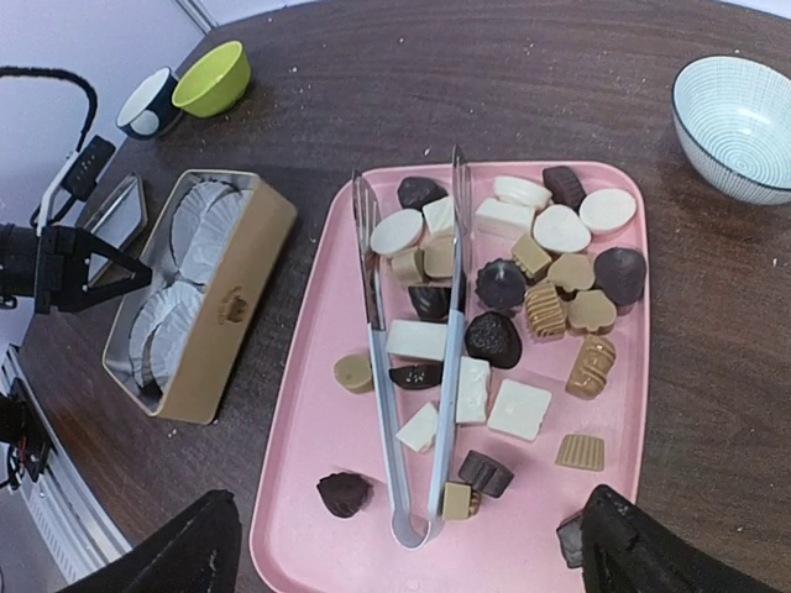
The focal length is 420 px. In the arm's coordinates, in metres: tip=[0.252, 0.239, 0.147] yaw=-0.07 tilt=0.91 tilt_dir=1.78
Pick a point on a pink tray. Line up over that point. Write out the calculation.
Pink tray: pixel (325, 429)
Going straight down, the gripper lands at: (488, 497)
Error right in the image ≈ -0.104 m
Error up in the image ≈ 0.043 m
Image right, in the arm's axes = (cos(yaw), sin(yaw)) = (cos(-0.07), sin(-0.07)) = (0.998, -0.070)
Image up, in the arm's axes = (-sin(yaw), cos(yaw)) = (0.070, 0.998)
Move = error right · image right + error up · image up = -0.104 · (0.998, -0.070) + 0.043 · (0.070, 0.998) = (-0.101, 0.050) m
Target = tip + move = (0.252, 0.239) + (-0.101, 0.050) = (0.151, 0.289) m
Distance to move = √((-0.101)² + 0.050²) = 0.113 m
Lined up before moving (within 0.02 m)? 0.113 ≥ 0.02, so no
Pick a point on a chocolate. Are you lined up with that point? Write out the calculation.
Chocolate: pixel (492, 340)
Going straight down, the gripper lands at: (488, 497)
Error right in the image ≈ 0.007 m
Error up in the image ≈ 0.084 m
Image right, in the arm's axes = (cos(yaw), sin(yaw)) = (cos(-0.07), sin(-0.07)) = (0.998, -0.070)
Image up, in the arm's axes = (-sin(yaw), cos(yaw)) = (0.070, 0.998)
Move = error right · image right + error up · image up = 0.007 · (0.998, -0.070) + 0.084 · (0.070, 0.998) = (0.013, 0.083) m
Target = tip + move = (0.252, 0.239) + (0.013, 0.083) = (0.265, 0.322) m
Distance to move = √(0.013² + 0.083²) = 0.084 m
Lined up (within 0.02 m)? 0.084 ≥ 0.02, so no
